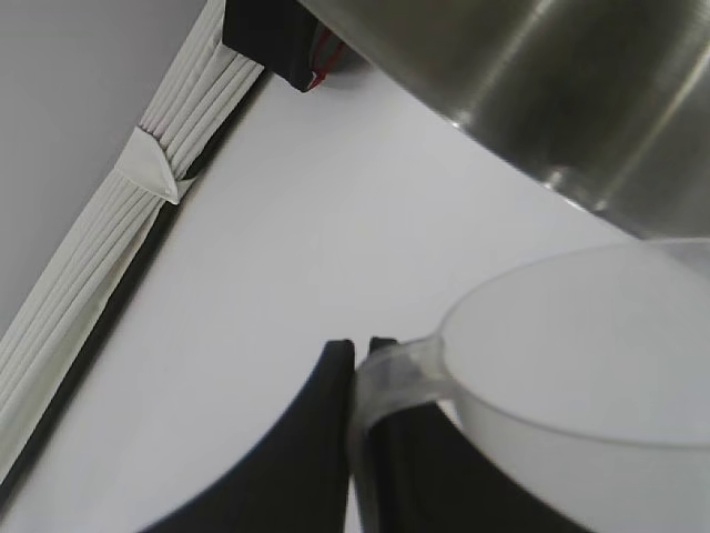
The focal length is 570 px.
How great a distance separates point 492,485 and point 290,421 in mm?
33

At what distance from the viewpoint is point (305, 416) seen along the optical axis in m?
0.088

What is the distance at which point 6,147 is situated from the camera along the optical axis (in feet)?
2.272

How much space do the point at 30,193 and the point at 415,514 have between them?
31.63 inches

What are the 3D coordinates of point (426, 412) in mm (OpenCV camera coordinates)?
(10, 25, 91)

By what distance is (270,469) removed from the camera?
7.3cm

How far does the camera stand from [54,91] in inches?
27.30

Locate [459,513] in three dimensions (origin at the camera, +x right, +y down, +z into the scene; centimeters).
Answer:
(1.1, 2.9, 6.2)

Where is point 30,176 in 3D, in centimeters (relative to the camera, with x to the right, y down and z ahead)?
(-42.0, -9.6, 72.2)

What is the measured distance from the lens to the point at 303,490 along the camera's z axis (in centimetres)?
6.8

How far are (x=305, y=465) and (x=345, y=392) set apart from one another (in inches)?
0.97

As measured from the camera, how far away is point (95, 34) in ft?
2.258

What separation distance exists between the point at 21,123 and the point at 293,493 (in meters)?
0.765

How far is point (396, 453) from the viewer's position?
0.257 ft

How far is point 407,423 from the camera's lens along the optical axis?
0.086 metres

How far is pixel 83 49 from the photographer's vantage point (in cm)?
68.8

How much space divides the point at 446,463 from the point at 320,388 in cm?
2.9
